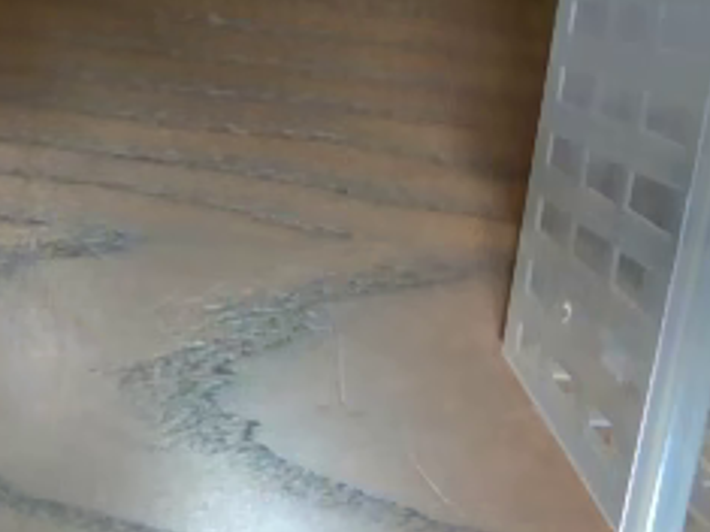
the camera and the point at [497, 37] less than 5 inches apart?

Nope.

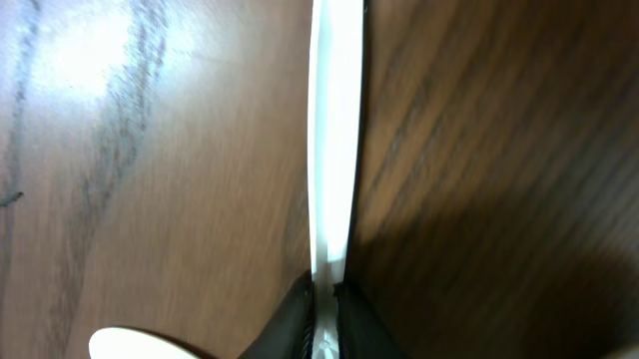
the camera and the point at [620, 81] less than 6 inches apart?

Yep.

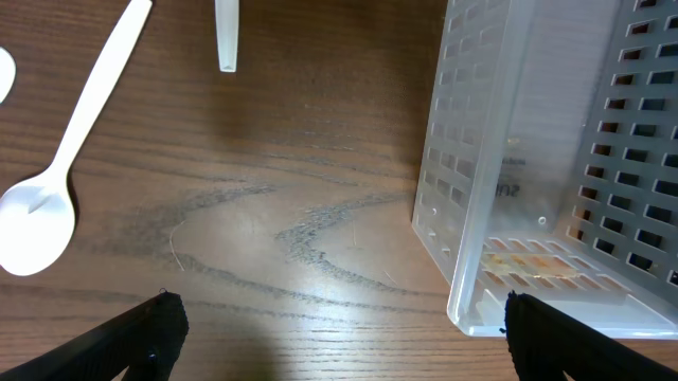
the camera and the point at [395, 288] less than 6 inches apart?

Nope.

